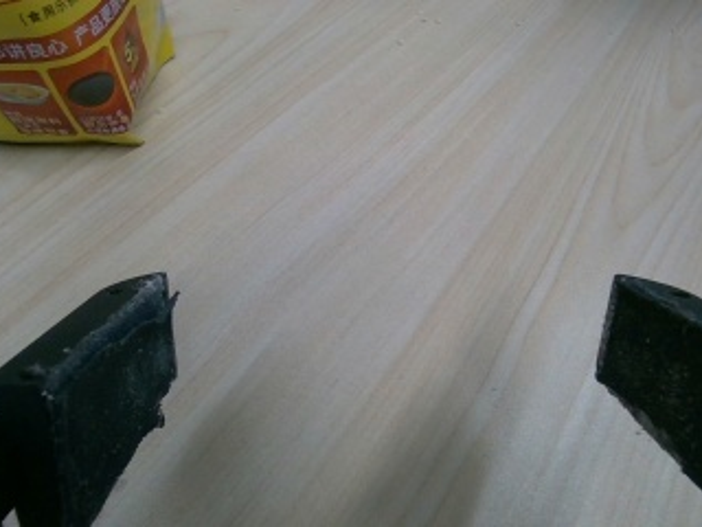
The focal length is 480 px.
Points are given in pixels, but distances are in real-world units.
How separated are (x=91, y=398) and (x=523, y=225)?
13.6 cm

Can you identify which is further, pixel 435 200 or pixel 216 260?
pixel 435 200

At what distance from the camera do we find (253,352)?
125 mm

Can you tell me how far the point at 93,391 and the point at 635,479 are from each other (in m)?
0.126

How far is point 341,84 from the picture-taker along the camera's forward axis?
0.603 feet

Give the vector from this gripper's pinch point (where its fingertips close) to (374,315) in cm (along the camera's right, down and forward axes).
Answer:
(-0.2, 0.7, 2.1)

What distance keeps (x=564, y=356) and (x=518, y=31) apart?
157 mm

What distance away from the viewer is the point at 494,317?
0.139 m

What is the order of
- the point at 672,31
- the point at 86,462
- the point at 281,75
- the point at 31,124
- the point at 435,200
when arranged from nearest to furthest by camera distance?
the point at 86,462 < the point at 31,124 < the point at 435,200 < the point at 281,75 < the point at 672,31

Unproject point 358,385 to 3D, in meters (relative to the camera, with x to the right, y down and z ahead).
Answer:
(0.002, 0.032, 0.124)

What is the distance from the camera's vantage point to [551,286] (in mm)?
147

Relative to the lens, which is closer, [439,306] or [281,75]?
[439,306]

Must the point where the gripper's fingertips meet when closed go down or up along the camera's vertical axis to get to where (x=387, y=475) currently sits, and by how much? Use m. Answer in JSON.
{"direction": "down", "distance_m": 0.043}

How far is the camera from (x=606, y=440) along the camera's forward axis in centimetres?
12.4

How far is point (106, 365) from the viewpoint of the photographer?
0.216 feet

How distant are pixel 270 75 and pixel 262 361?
0.371 ft

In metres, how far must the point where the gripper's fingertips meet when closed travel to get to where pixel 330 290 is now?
0.027

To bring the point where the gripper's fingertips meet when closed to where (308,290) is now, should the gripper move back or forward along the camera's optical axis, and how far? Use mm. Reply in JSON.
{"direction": "forward", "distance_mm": 22}

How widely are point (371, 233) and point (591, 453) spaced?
0.084m

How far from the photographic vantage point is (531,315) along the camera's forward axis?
0.141 meters

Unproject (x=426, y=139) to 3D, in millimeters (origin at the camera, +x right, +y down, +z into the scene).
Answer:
(28, -45, 174)

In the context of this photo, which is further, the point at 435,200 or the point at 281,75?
the point at 281,75

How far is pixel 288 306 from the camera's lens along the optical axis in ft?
0.435

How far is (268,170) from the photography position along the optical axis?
157mm

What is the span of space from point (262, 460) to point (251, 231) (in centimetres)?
6.5

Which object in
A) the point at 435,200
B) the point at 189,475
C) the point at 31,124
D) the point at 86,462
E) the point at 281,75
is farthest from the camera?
the point at 281,75

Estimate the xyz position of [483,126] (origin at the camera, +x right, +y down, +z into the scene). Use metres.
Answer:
(0.050, -0.052, 0.182)
